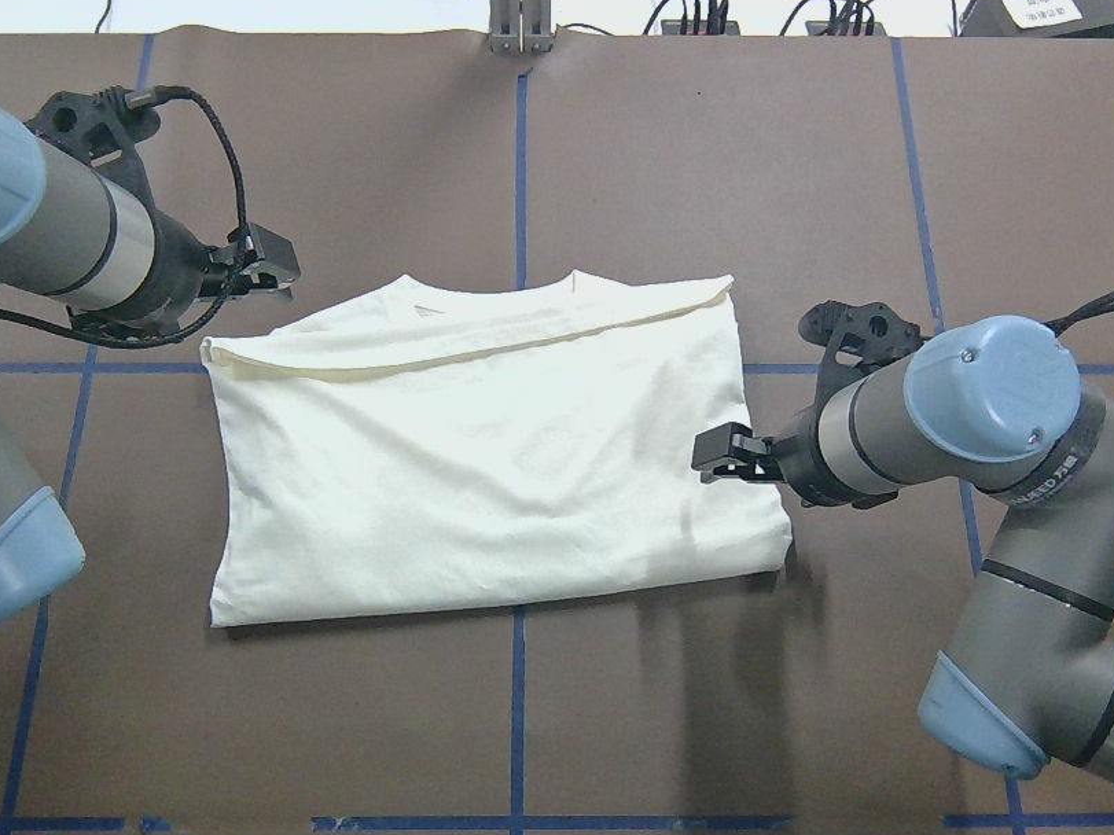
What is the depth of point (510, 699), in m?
0.791
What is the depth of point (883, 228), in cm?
96.2
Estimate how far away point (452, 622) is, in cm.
81.6
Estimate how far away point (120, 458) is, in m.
0.860
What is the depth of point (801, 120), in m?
1.011
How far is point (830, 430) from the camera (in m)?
0.620
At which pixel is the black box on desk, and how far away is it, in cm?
(986, 14), 112.3 cm
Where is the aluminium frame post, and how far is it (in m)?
(519, 21), 0.991 m
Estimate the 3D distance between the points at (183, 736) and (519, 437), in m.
0.376
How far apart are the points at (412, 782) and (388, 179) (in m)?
0.589
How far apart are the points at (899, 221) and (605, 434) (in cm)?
38.8
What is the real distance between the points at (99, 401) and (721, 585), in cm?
58.9
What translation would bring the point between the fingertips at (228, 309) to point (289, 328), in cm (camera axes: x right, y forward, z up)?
0.1, 17.0, 1.3
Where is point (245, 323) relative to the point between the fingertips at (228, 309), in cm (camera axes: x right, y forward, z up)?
-4.4, 18.0, 2.0
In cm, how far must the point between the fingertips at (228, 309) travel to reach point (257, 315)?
19.2
